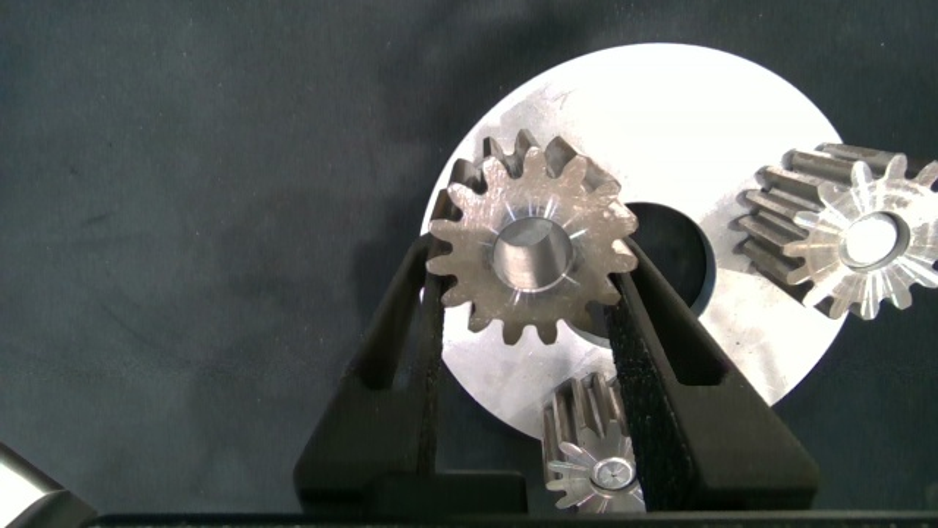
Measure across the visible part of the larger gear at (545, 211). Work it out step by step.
Real size ≈ 3.8 cm
Edges: (502, 320), (572, 148)
Apparent size = √((572 − 502)² + (320 − 148)²) = 186 px
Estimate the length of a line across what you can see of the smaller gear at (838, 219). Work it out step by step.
Real size ≈ 4.5 cm
Edges: (838, 144), (838, 317)
Apparent size = 317 − 144 = 173 px
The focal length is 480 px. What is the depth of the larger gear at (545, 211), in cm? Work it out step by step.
Depth = focal length × real size / apparent size = 480 × 3.8 / 186 = 9.8 cm
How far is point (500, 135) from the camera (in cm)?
13.6
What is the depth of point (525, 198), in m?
0.092
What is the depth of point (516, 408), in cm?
16.4
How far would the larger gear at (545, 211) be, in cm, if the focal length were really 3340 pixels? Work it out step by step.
Depth = focal length × real size / apparent size = 3340 × 3.8 / 186 = 68.2 cm
